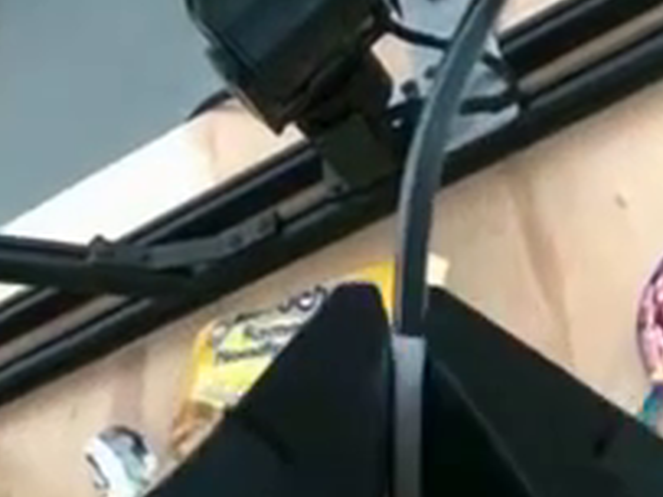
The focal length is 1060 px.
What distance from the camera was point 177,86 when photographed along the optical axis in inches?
96.51

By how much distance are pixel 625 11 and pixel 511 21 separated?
7.7 cm

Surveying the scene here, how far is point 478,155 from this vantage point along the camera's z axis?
55.6cm

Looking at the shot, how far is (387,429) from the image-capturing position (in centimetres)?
8.0

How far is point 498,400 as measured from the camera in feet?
0.259

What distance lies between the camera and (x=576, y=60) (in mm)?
564

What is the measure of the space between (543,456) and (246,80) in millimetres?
443

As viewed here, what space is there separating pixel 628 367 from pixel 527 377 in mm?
379

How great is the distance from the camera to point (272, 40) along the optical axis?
492 mm

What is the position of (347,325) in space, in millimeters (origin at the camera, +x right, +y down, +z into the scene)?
(1, 6, 94)

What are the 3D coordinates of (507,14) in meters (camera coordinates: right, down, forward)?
(0.103, -0.138, 0.616)

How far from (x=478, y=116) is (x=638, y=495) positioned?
0.500 meters

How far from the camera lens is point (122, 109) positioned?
8.381 ft

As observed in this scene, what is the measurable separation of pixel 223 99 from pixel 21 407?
0.249 meters

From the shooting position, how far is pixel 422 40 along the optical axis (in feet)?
1.919

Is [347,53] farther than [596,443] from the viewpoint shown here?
Yes

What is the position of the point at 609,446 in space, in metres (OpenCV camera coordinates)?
(0.018, 0.013, 0.072)

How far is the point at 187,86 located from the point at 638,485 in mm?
2425

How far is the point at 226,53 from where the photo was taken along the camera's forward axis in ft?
1.612

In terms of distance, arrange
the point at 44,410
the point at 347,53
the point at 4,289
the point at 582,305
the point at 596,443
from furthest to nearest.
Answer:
the point at 4,289, the point at 44,410, the point at 347,53, the point at 582,305, the point at 596,443

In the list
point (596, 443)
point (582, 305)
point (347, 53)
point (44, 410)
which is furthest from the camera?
point (44, 410)

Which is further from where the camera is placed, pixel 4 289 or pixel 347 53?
pixel 4 289

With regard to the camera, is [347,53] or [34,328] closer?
[347,53]
